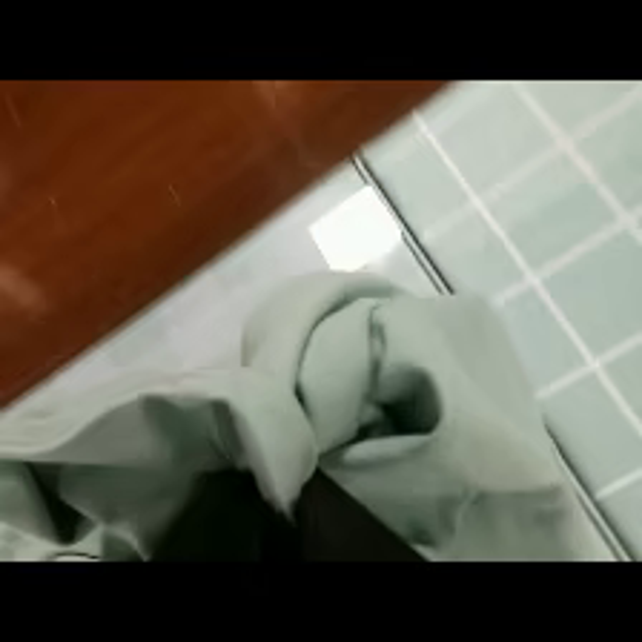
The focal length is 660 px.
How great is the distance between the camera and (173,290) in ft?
1.258

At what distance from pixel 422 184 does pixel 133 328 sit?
0.594 ft

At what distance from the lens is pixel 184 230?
39.2cm

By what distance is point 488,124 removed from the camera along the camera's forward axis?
1.151ft

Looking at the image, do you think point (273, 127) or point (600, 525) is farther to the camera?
point (273, 127)

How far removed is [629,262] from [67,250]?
1.035ft

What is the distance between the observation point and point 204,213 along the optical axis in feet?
1.283

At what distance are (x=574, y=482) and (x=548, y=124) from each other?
0.605 feet

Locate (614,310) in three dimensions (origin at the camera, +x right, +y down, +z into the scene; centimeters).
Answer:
(15.3, -2.1, 30.1)

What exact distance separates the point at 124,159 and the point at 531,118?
24.1 centimetres

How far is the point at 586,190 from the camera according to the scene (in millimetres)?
317

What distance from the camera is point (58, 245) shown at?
41.8cm

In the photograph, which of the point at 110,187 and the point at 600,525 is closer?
the point at 600,525

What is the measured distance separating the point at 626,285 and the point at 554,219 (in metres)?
0.046

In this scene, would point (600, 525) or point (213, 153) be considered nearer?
point (600, 525)

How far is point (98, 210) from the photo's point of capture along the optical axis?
0.415 metres

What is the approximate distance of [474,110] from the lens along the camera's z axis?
35.9 cm

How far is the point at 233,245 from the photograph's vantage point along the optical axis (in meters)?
0.380

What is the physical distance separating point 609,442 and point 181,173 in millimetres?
278

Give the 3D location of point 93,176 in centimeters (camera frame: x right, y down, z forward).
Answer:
(-11.9, -11.6, 42.2)

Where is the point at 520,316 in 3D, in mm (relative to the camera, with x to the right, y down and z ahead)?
(115, -19, 313)
